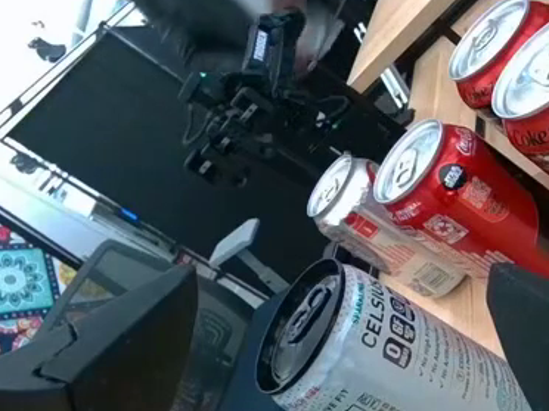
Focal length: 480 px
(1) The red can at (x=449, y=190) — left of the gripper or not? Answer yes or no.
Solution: no
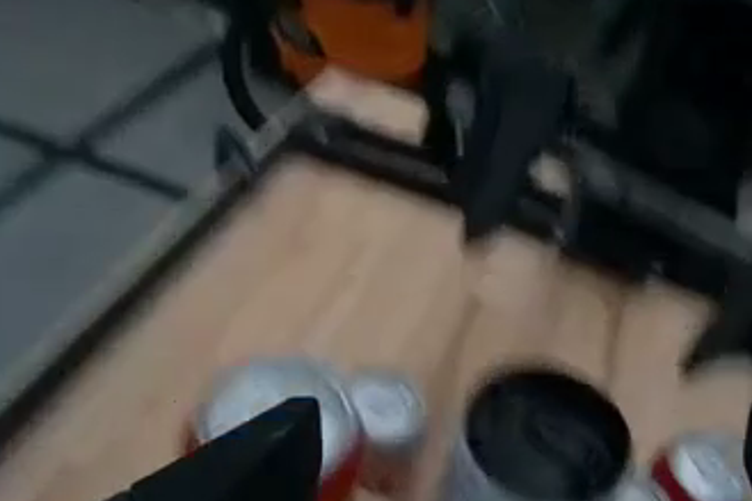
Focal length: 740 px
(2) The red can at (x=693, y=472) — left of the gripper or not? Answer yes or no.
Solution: no
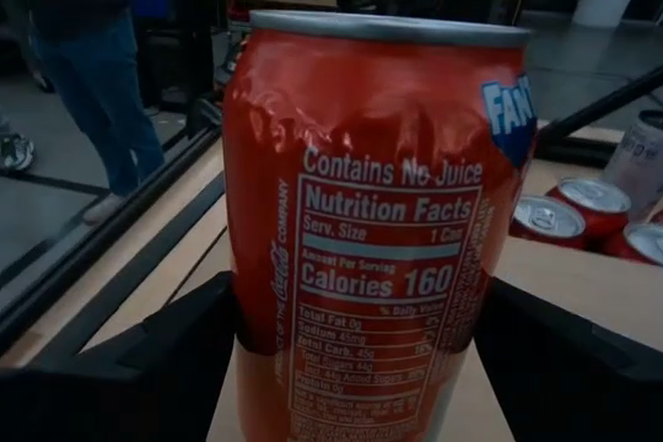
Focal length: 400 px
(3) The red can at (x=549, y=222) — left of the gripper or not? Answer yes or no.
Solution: no
